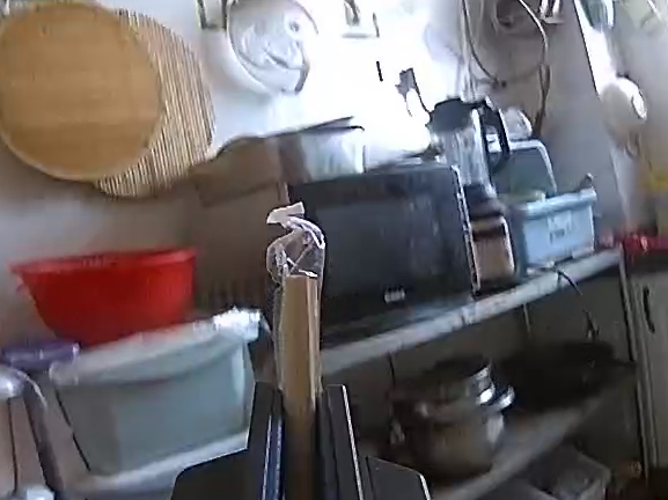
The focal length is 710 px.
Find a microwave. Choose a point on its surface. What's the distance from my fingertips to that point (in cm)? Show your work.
Where the fingertips would meet: pixel (303, 429), depth ~ 12.9 cm
Microwave: pixel (397, 230), depth ~ 127.6 cm
Forward = object depth - fingertip depth = 127.6 - 12.9 = 114.7 cm
Right of the fingertips ~ 17.9 cm
Down from the fingertips ~ -4.2 cm
Distance = sqrt(forward**2 + right**2 + down**2) = sqrt(114.7**2 + 17.9**2 + (-4.2)**2) = 116.2 cm
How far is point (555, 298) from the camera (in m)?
2.06
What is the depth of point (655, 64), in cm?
220.3
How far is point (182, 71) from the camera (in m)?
1.47
